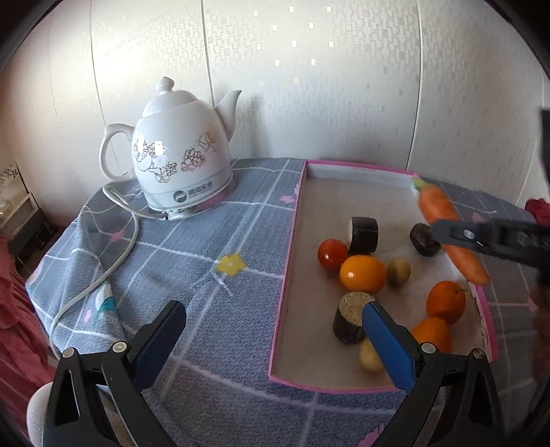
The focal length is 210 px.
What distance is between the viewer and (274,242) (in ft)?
0.732

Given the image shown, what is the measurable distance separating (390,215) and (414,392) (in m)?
0.243

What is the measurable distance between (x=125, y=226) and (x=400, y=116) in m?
0.505

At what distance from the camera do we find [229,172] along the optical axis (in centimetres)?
30.7

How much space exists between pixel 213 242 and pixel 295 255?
0.093 metres

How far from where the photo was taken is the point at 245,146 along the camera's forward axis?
1.328 feet

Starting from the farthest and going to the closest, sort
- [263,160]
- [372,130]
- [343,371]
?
1. [263,160]
2. [372,130]
3. [343,371]

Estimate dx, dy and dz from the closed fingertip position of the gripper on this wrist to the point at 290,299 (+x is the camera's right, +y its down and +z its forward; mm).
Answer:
(15, 16, 40)

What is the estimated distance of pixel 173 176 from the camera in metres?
0.232

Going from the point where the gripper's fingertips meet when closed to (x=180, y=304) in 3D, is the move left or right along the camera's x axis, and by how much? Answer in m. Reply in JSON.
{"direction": "left", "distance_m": 0.049}

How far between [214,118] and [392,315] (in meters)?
0.308

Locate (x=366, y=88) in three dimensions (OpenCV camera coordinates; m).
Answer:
(0.161, -0.259, 0.267)

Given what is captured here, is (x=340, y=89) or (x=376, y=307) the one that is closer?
(x=376, y=307)

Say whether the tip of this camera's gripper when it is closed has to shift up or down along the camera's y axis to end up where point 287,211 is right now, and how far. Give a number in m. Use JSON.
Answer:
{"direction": "up", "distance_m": 0.069}

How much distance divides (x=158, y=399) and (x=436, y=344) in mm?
199

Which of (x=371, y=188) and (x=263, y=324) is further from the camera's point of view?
(x=371, y=188)

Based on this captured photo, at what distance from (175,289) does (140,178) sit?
16.4 cm

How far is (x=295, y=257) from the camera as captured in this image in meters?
0.203

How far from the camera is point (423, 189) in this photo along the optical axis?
0.150 m

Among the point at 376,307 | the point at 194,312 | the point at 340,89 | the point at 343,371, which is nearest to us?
the point at 376,307

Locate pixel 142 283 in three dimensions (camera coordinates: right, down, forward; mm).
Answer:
(-137, 47, 188)

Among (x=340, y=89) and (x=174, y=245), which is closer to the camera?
(x=174, y=245)

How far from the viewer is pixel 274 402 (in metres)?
0.111

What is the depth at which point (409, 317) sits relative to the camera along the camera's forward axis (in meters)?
0.144

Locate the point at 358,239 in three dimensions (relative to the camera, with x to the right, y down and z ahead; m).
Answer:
(0.079, 0.000, 0.183)

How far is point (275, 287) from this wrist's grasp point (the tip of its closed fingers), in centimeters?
5.3

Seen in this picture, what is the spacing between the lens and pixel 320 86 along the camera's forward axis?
0.289 m
